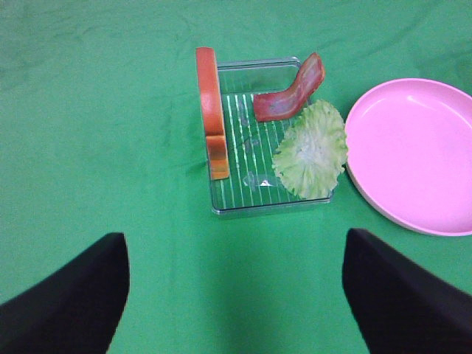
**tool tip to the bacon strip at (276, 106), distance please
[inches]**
15.0 inches from the fingertips.

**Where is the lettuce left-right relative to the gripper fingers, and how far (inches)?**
From here, 3.7 inches right.

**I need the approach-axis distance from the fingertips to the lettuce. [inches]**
Roughly 11.7 inches.

